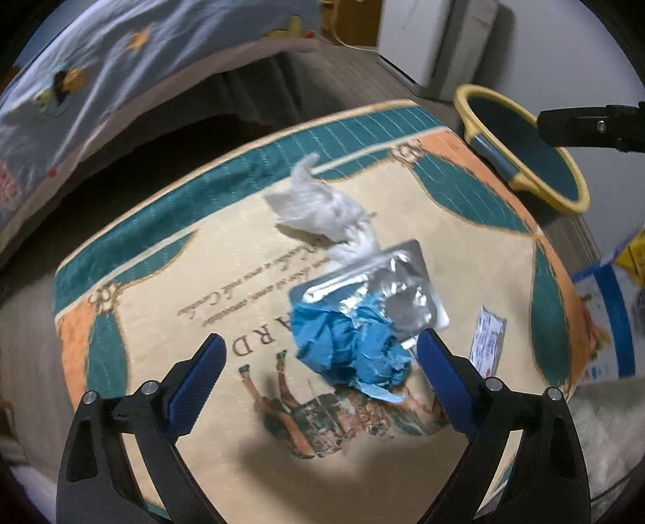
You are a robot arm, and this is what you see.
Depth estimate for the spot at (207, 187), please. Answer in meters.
Around 0.193 meters
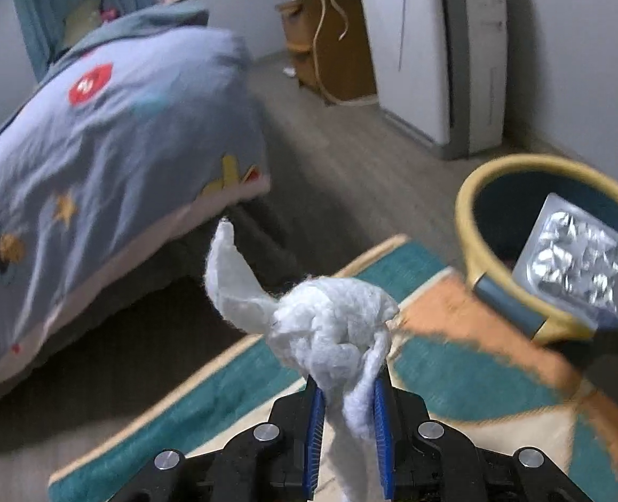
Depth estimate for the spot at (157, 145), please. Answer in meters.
Around 0.324 meters
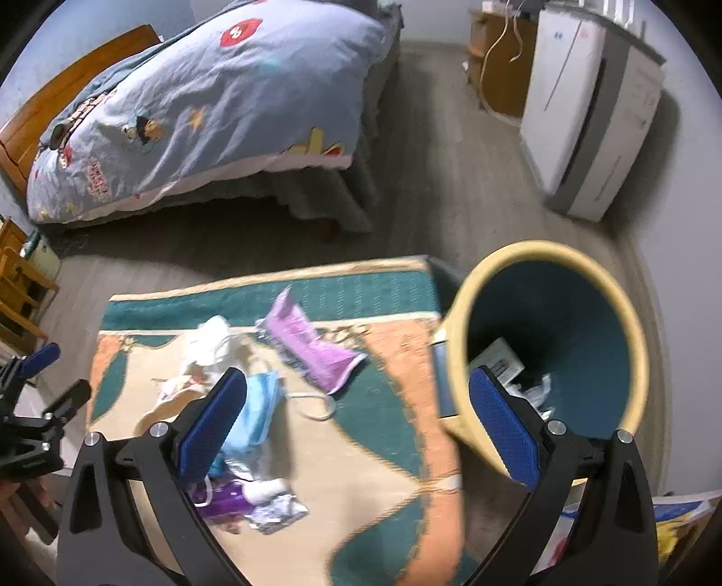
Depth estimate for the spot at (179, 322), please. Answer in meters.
Around 0.302 meters
